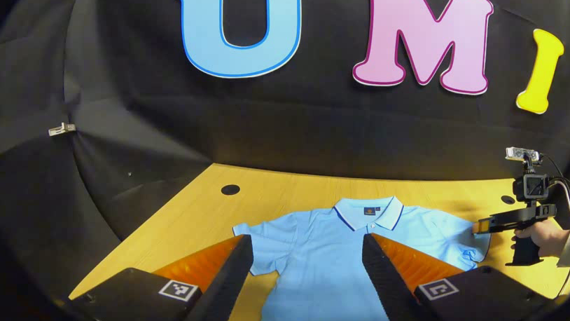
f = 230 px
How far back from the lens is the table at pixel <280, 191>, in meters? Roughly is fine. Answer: 0.60 meters
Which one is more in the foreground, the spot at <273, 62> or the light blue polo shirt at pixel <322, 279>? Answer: the light blue polo shirt at pixel <322, 279>
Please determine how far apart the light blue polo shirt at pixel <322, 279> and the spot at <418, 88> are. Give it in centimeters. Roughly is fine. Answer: 48 centimeters
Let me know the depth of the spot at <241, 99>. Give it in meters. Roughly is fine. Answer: 0.52 meters
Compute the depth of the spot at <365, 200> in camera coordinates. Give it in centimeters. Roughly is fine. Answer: 52 centimeters
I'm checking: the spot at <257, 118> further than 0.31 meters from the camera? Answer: yep
